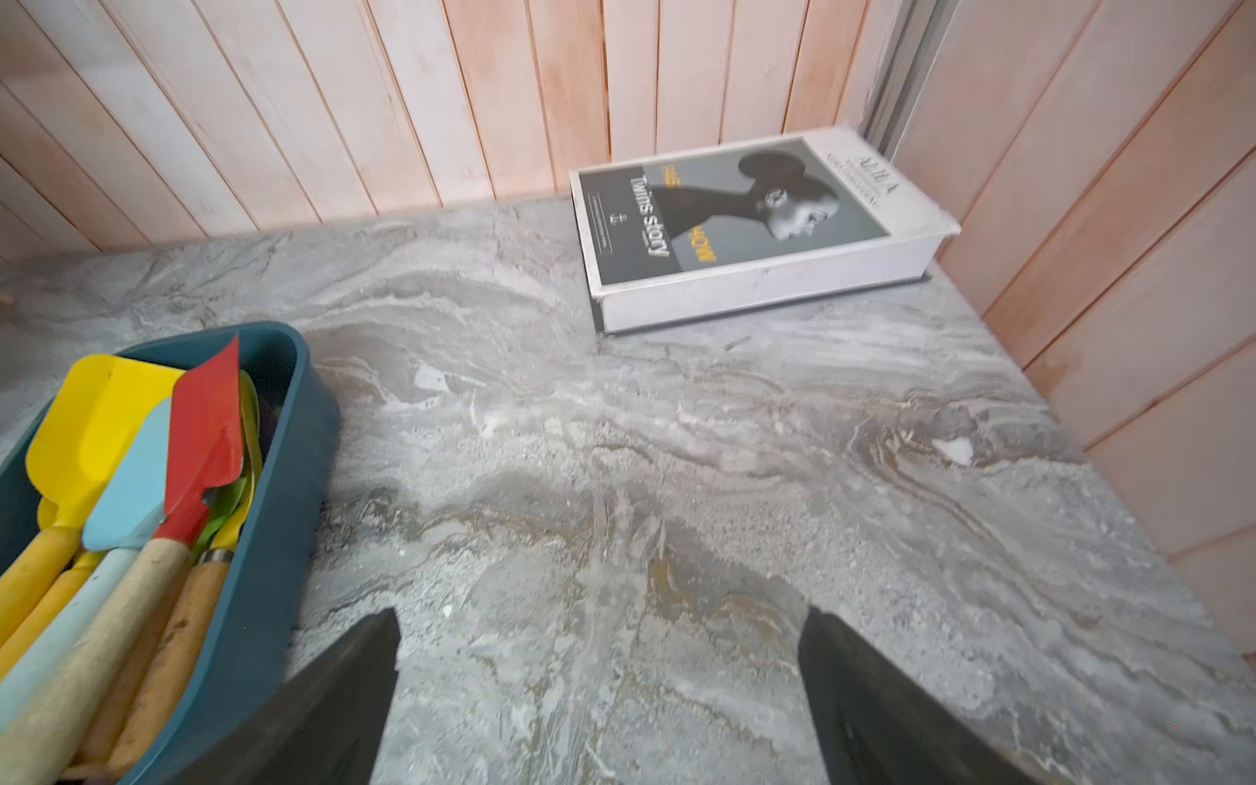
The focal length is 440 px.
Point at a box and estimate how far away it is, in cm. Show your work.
Location: (748, 224)
Endpoints: (583, 253), (922, 193)
Span in pixels = √((922 - 583)² + (253 - 193)²) = 344 px
True span ≈ 28.0 cm
Distance = focal length × true span / span in pixels = 440 × 28.0 / 344 = 35.8 cm
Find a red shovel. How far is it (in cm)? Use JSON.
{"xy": [203, 432], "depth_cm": 26.2}
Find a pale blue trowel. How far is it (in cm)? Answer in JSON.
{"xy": [128, 513], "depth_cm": 25.3}
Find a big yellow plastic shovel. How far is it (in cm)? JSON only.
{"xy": [111, 394], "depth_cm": 28.4}
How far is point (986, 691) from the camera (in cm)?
20.3
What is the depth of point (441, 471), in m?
0.295
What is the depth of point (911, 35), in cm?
39.9
